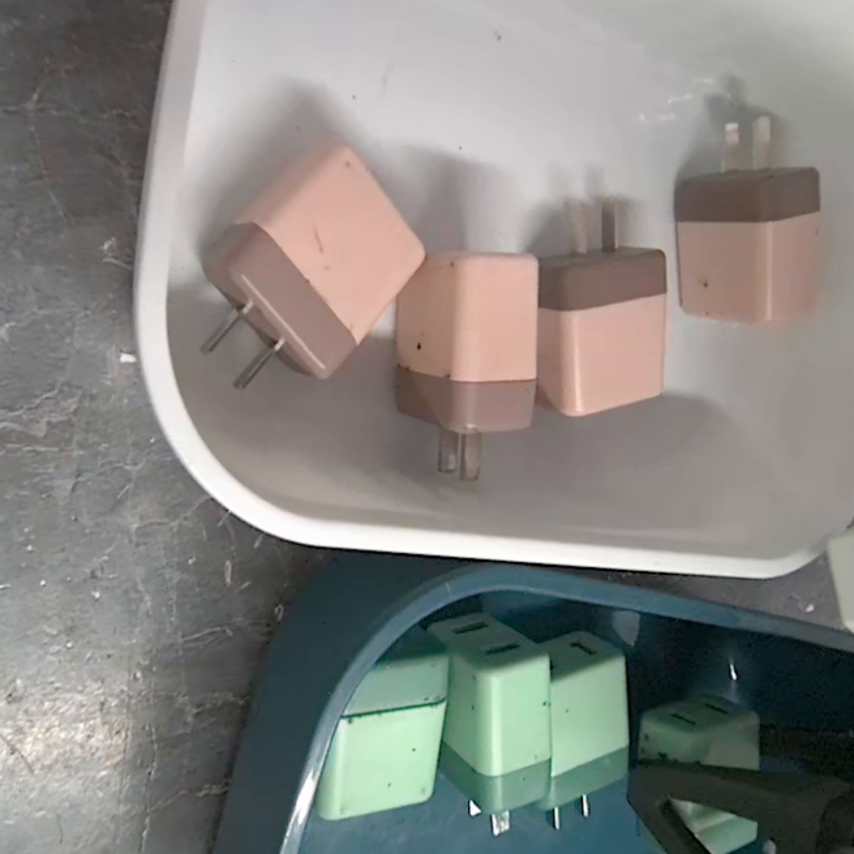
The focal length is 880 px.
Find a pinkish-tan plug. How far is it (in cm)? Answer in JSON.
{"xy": [320, 250], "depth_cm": 22.6}
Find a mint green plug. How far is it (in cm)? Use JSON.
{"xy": [494, 755], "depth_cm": 27.1}
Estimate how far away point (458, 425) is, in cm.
24.5
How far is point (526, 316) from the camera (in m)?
0.24
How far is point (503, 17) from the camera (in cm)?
26.3
